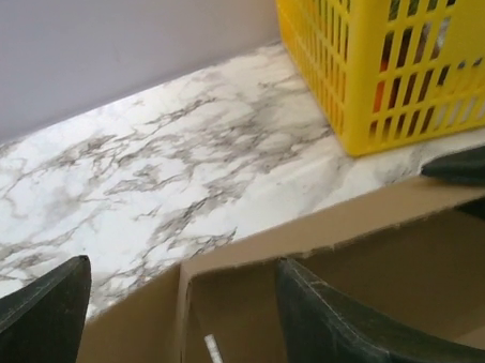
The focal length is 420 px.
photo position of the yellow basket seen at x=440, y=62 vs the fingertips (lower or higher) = higher
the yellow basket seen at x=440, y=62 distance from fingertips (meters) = 0.34
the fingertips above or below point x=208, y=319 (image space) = above
